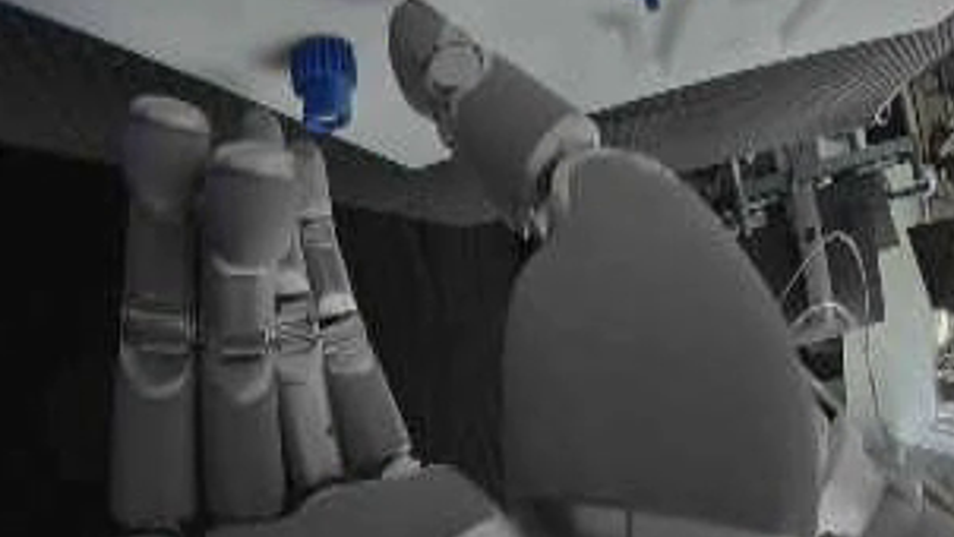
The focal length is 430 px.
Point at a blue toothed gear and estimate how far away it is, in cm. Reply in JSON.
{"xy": [323, 71], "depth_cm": 12.3}
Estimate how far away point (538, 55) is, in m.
0.165
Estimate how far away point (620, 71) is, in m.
0.192
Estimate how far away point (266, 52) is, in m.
0.128
